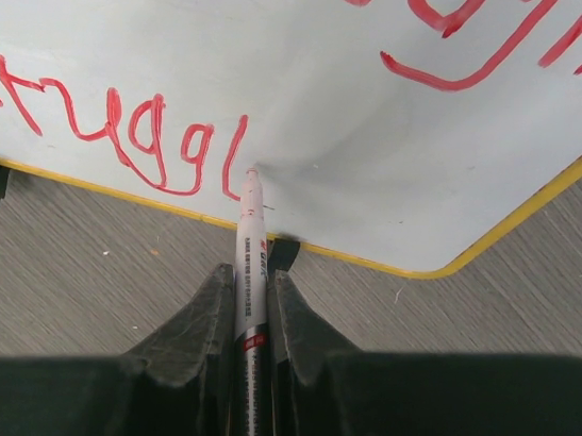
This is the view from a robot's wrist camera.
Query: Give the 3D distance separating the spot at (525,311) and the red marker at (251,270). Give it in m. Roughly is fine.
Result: ~0.20 m
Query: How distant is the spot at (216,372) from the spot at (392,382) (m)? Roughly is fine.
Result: ~0.05 m
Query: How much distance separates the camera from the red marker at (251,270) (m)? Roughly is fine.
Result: ~0.14 m
